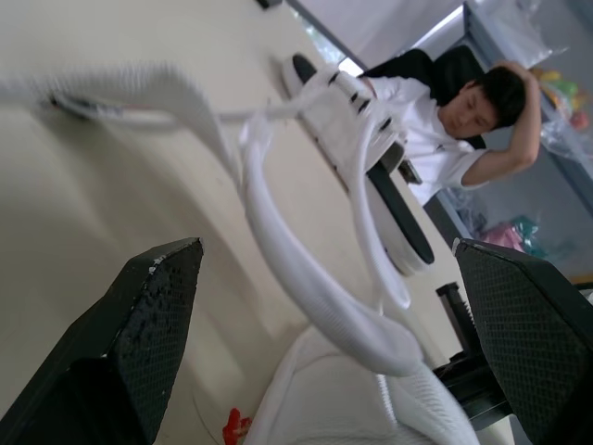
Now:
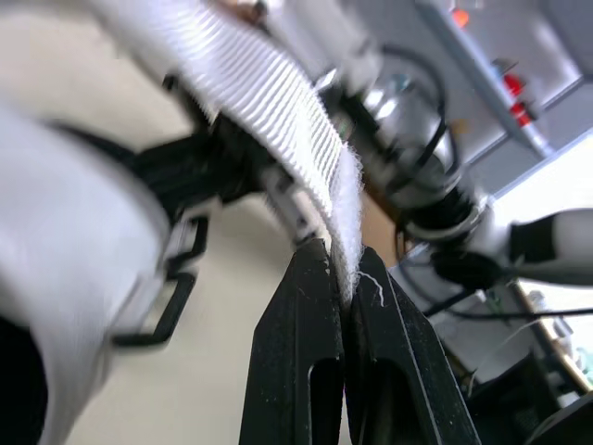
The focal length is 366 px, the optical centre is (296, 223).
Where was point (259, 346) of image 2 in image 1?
on the gripper
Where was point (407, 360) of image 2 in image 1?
on the gripper
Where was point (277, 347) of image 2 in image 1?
on the gripper
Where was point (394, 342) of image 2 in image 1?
on the gripper
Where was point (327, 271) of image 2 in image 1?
on the gripper
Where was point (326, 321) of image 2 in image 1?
on the gripper
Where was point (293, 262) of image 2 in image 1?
on the gripper
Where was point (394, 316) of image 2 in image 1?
on the gripper
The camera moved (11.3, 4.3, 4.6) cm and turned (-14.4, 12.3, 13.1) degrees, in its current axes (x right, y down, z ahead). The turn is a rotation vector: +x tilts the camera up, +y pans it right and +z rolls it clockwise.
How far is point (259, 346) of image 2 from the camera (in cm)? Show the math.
Match in image 1: it moves with the camera, so can't triangulate
Estimated depth ≈ 6.1 cm
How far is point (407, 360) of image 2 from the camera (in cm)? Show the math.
Match in image 1: it moves with the camera, so can't triangulate
Estimated depth ≈ 5.8 cm
